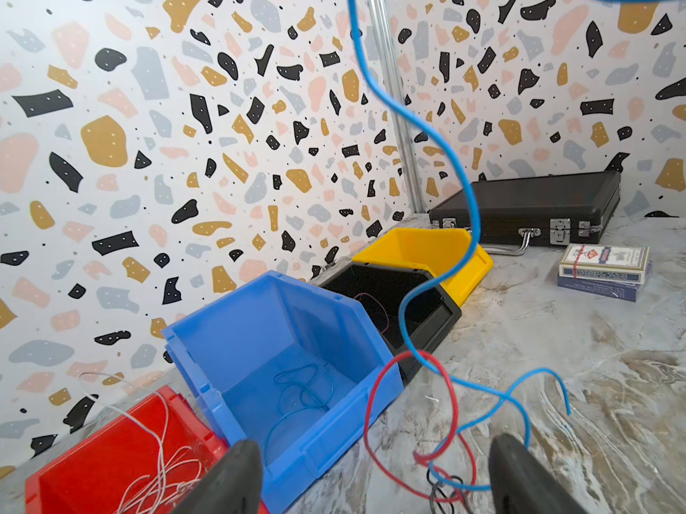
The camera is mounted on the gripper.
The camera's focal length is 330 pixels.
(1) Is the blue bin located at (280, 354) right of the gripper or left of it? Tell me briefly.
Solution: For the blue bin, it's left.
(2) If the hand keeps moving straight where it points, how far until the fingertips are level with the blue bin (centimeters)? Tell me briefly.
Solution: 31.0 centimetres forward.
